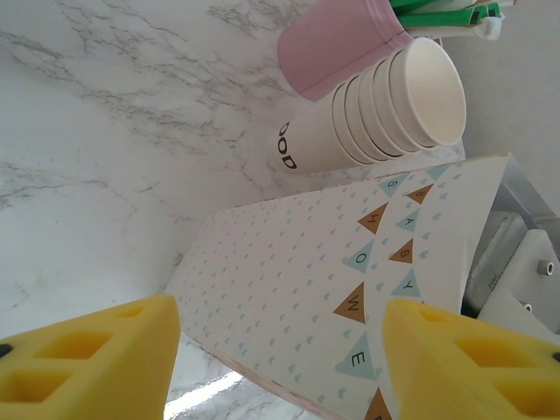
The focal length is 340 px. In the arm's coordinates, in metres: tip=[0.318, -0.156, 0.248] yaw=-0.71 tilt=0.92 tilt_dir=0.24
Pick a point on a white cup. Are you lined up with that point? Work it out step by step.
White cup: pixel (424, 80)
Where the gripper would land, going straight down: (110, 287)
Error right in the picture ≈ 0.171 m
Error up in the picture ≈ 0.160 m
Picture right, in the arm's axes = (cos(yaw), sin(yaw)) = (cos(-0.71), sin(-0.71)) = (0.758, -0.652)
Picture up, in the arm's axes = (-sin(yaw), cos(yaw)) = (0.652, 0.758)
Move = error right · picture right + error up · picture up = 0.171 · (0.758, -0.652) + 0.160 · (0.652, 0.758) = (0.234, 0.010) m
Target = tip + move = (0.318, -0.156) + (0.234, 0.010) = (0.552, -0.146) m
Length of the move = √(0.234² + 0.010²) = 0.234 m
Lined up (within 0.02 m)? 0.234 ≥ 0.02, so no
